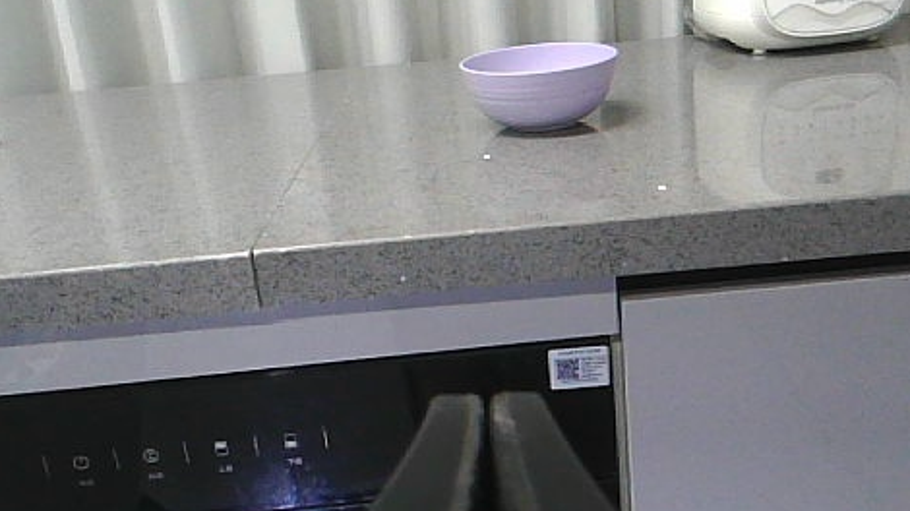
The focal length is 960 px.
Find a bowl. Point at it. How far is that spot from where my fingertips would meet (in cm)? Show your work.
Where the fingertips would meet: pixel (490, 466), depth ~ 12.0 cm
Bowl: pixel (543, 86), depth ~ 76.5 cm
Ahead = object depth - fingertip depth = 76.5 - 12.0 = 64.5 cm
Right of the fingertips ~ 4.2 cm
Down from the fingertips ~ -14.1 cm
Distance = sqrt(ahead**2 + right**2 + down**2) = sqrt(64.5**2 + 4.2**2 + (-14.1)**2) = 66.2 cm
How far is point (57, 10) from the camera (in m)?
1.194
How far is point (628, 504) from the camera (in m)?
0.691
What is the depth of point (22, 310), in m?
0.626
